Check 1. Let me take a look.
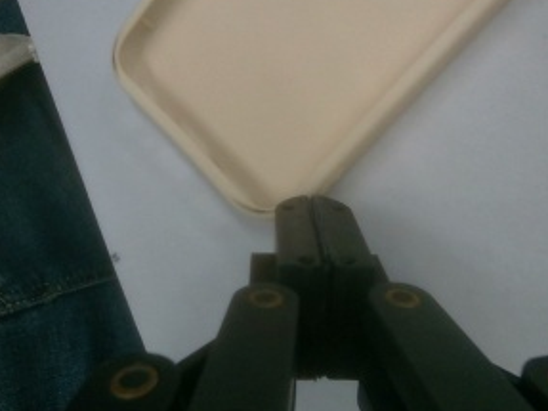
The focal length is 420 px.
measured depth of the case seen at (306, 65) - 0.122 m
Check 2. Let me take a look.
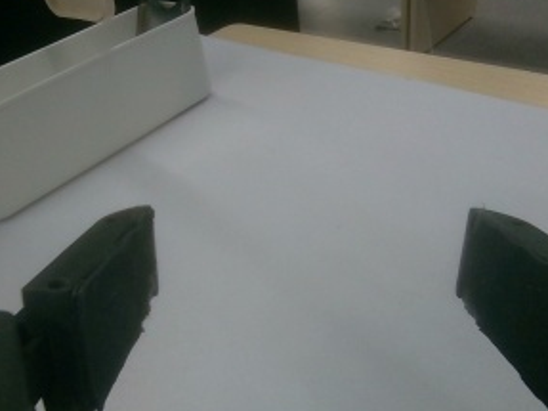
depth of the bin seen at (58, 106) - 0.354 m
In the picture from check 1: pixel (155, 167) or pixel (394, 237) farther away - pixel (155, 167)
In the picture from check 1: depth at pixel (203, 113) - 0.132 m
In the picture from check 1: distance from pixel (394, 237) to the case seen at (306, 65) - 0.056 m
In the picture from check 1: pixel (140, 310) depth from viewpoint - 0.135 m
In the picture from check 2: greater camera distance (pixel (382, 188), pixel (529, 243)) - pixel (382, 188)
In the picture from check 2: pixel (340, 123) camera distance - 0.386 m
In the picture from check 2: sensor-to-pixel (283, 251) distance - 0.285 m
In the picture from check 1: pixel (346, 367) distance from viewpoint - 0.077 m
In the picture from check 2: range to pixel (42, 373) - 0.065 m
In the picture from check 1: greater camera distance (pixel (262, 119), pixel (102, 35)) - pixel (102, 35)
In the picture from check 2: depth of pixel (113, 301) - 0.074 m
